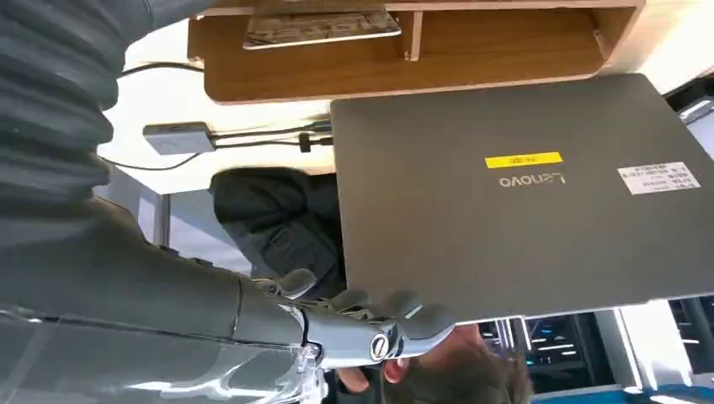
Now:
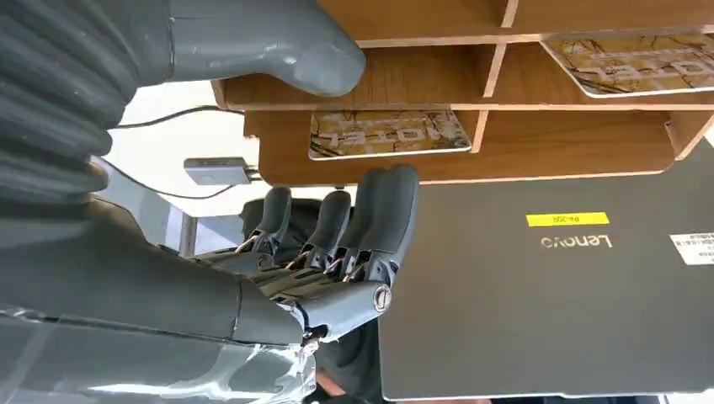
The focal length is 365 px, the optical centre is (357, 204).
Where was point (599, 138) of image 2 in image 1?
[534, 48]
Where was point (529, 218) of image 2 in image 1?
[487, 161]
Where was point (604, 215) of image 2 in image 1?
[558, 155]
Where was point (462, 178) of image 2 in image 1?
[405, 88]
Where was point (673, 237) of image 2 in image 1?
[620, 170]
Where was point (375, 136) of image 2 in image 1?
[309, 30]
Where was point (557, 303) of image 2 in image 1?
[516, 236]
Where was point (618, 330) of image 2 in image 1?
[572, 256]
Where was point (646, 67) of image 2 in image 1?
out of view
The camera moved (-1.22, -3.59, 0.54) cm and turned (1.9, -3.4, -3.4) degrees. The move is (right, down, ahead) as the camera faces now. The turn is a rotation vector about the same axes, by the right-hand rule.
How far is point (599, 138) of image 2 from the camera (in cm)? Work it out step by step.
Match in image 1: (534, 48)
Lens distortion: small
With the camera's turn undone = (534, 48) rotated by (-1.9, 3.4, 3.4) degrees = (568, 69)
Parallax in y = 69 − 138 = -69 px
Pixels from centre = 69 − 204 = -135 px
Depth = (focal length × move down − pixels from centre × move ahead) / parallax = (365 × (-3.59) − (-135) × 0.54) / (-69) = (-1310.35 − (-72.9)) / (-69) = -1237.45 / (-69) = 17.9 cm
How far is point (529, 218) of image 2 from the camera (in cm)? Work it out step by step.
Match in image 1: (487, 161)
Lens distortion: small
With the camera's turn undone = (487, 161) rotated by (-1.9, 3.4, 3.4) degrees = (514, 181)
Parallax in y = 181 − 218 = -37 px
Pixels from centre = 181 − 204 = -23 px
Depth = (focal length × move down − pixels from centre × move ahead) / parallax = (365 × (-3.59) − (-23) × 0.54) / (-37) = (-1310.35 − (-12.42)) / (-37) = -1297.93 / (-37) = 35.1 cm
